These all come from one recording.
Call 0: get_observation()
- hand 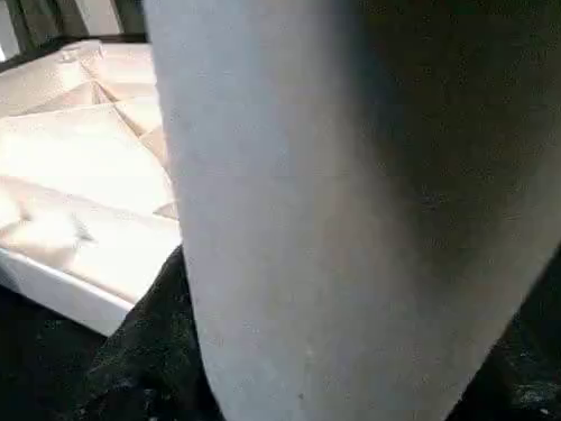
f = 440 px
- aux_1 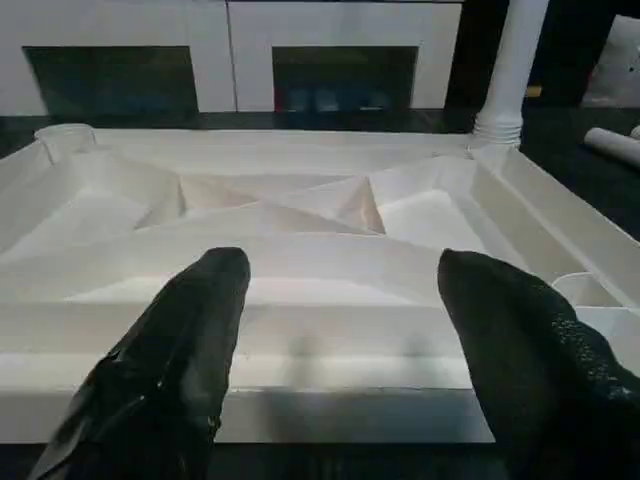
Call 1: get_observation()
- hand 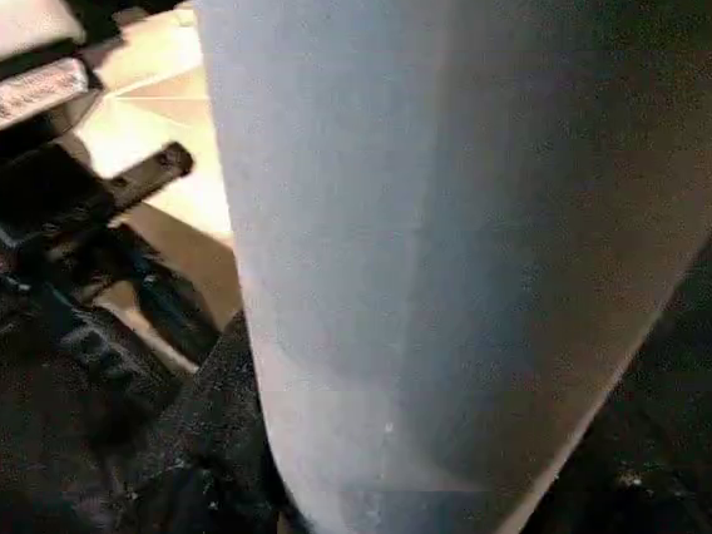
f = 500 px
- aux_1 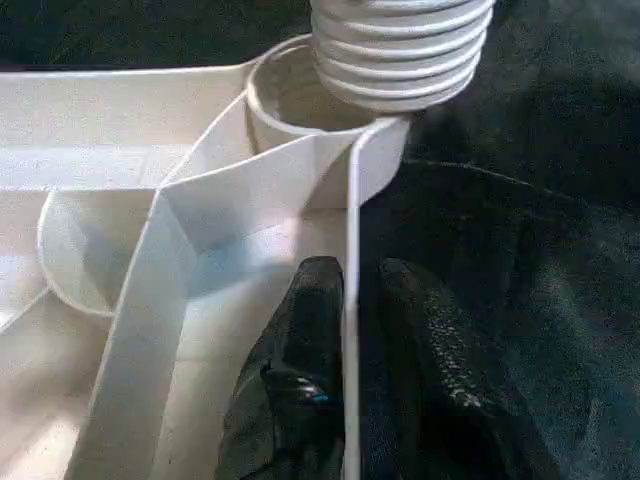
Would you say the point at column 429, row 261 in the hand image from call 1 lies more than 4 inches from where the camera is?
No
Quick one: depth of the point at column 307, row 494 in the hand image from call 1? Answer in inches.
2.8
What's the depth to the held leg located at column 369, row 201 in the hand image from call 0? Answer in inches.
1.7
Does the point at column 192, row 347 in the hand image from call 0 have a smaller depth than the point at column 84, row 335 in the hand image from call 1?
Yes
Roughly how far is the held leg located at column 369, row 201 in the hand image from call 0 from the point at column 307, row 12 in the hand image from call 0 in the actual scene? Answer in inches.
0.7
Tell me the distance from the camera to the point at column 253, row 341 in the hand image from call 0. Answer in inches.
2.4
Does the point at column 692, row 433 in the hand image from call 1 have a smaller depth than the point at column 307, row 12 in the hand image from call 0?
No
